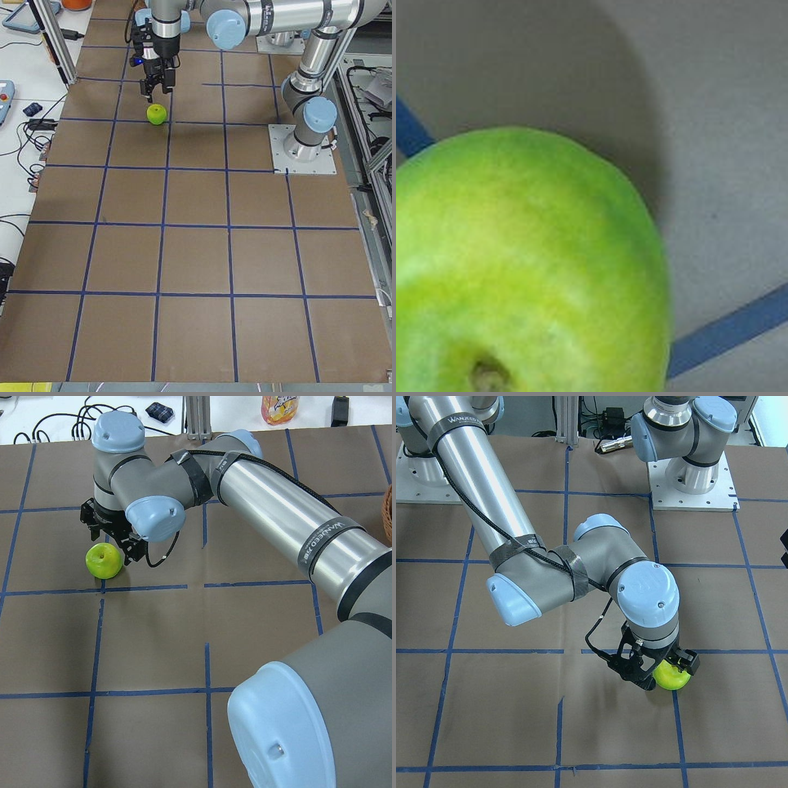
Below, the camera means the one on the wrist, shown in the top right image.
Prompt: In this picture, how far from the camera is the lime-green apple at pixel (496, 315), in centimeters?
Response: 17.0

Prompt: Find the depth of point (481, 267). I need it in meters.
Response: 0.168

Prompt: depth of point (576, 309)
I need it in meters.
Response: 0.170

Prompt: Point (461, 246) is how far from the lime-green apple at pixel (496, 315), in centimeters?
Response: 1.5

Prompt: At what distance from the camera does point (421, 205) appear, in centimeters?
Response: 17.4

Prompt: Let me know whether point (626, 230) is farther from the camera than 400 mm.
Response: No

